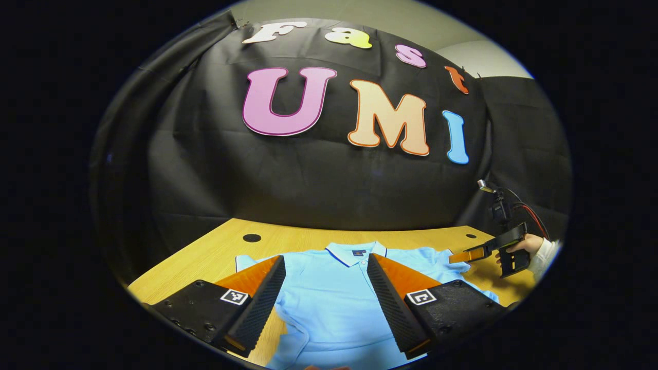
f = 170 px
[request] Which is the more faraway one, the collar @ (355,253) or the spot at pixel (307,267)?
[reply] The collar @ (355,253) is further away.
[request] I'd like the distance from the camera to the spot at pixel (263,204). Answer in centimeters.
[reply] Roughly 52.4 cm.
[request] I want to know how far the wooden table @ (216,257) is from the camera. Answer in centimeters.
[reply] Around 27.1 cm.
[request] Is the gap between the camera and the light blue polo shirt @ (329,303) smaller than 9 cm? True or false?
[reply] false
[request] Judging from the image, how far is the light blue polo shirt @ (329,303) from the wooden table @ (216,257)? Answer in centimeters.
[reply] It comes to 26.1 cm.
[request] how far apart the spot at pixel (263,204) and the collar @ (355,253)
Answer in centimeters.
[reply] roughly 34.3 cm
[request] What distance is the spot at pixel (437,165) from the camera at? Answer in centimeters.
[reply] Maybe 55.1 cm.
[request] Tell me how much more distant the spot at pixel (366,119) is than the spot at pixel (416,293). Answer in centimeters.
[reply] 44.4 cm, approximately.
